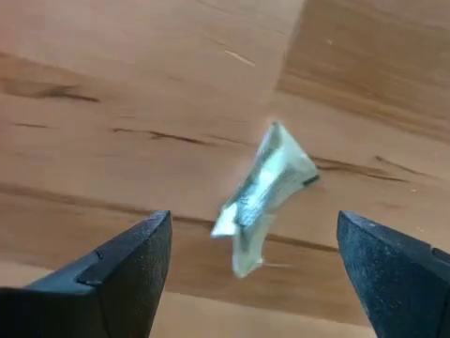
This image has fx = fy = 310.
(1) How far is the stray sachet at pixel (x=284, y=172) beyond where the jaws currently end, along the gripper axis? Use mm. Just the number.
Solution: 10
